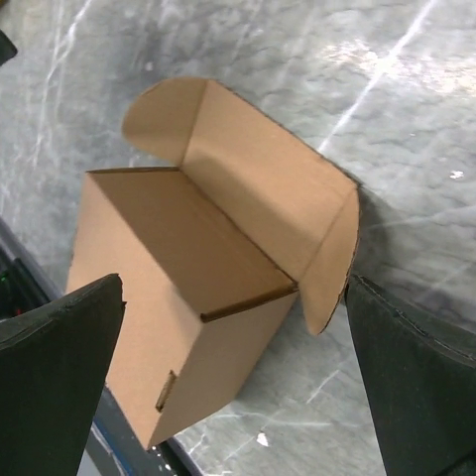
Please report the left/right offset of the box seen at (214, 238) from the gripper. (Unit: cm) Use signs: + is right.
-1.1
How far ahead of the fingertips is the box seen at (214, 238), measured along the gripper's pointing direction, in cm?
4.3
